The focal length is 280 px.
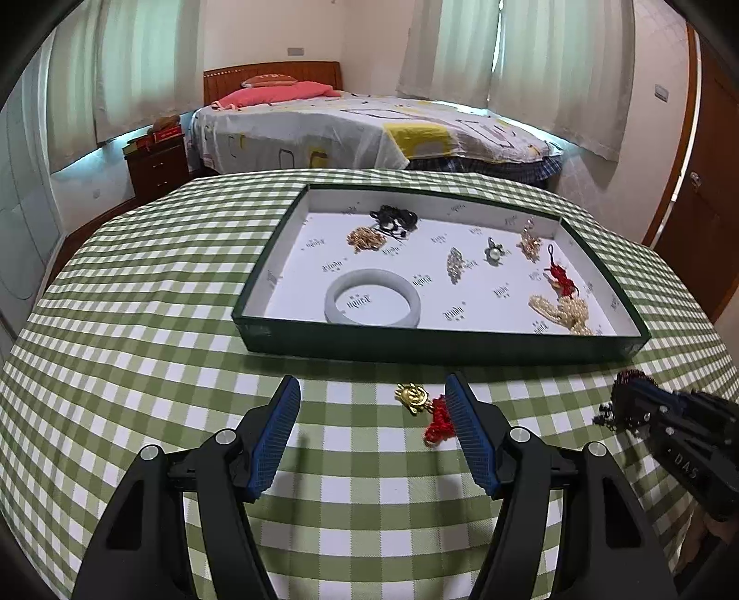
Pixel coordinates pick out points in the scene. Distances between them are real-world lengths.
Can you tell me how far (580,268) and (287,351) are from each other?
12.72 inches

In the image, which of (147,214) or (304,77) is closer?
(147,214)

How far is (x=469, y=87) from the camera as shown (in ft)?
4.466

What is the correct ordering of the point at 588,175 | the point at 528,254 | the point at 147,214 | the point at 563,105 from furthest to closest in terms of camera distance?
the point at 588,175
the point at 563,105
the point at 147,214
the point at 528,254

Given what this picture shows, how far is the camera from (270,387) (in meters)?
0.158

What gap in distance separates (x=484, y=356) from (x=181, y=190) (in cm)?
60.8

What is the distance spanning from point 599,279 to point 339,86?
9.873ft

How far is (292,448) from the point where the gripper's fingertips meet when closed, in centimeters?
5.8

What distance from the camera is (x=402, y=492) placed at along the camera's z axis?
12.0 centimetres

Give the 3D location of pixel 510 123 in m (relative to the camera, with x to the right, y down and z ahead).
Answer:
(0.833, -1.124, 1.301)

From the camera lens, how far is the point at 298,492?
116mm

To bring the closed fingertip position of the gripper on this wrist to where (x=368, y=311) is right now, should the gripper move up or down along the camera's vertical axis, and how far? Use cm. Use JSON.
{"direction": "up", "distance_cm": 3.3}

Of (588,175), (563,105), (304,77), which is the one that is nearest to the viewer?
(563,105)

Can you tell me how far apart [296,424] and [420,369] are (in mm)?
83

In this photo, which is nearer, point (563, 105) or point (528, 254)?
point (528, 254)

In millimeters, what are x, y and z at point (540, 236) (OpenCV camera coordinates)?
(223, -96, 322)

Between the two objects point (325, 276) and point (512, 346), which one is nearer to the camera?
point (512, 346)

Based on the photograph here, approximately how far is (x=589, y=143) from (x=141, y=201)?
9.458 feet

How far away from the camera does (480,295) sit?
22.8 centimetres

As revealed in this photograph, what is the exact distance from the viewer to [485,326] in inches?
8.01

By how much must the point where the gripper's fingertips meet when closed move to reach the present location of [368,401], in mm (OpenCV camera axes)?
(-3, 19, 27)

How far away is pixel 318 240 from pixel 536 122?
1719mm

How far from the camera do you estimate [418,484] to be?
123 mm

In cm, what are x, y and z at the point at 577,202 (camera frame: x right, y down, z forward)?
(126.4, -65.7, 132.8)

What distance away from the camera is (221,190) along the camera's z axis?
1.224 feet

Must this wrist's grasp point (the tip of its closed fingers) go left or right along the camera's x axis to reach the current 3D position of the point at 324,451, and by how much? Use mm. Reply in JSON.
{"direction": "left", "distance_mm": 26}

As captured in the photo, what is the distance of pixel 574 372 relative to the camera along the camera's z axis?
17.5 cm
